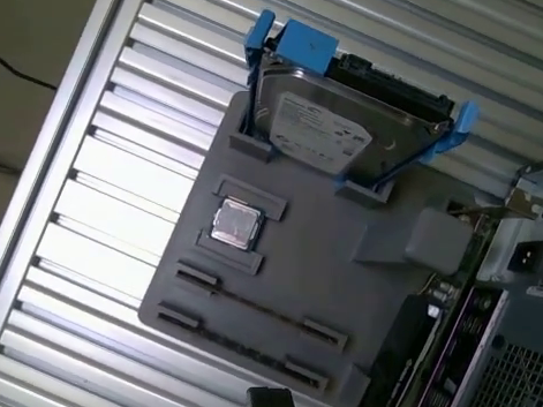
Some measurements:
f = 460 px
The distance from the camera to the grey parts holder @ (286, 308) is 0.369 meters.
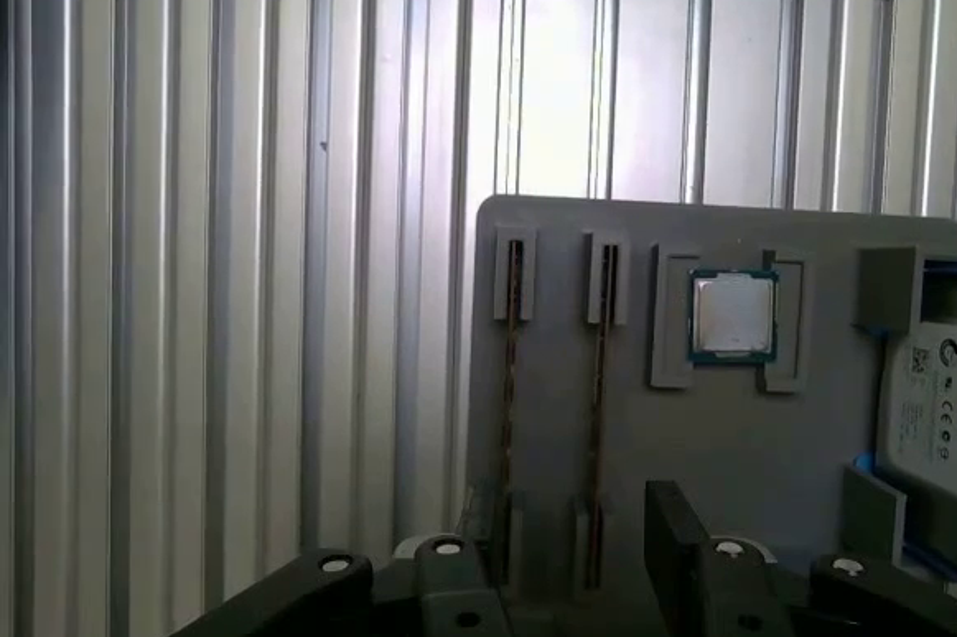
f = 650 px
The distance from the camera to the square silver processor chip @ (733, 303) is 0.260 meters.
